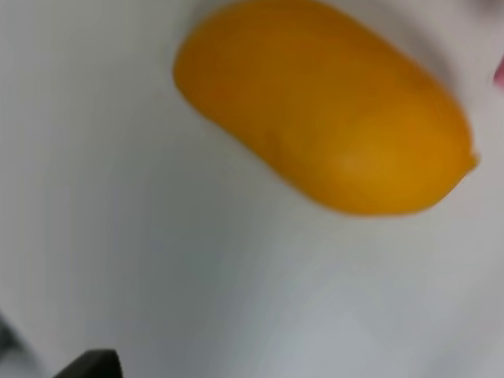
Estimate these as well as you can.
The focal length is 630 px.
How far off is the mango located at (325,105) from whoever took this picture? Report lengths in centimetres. Somewhere near 24.9cm.
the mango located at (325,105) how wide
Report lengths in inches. I'd put it at 2.7in.
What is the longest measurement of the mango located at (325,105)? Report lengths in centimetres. Around 12.4cm, longest side.
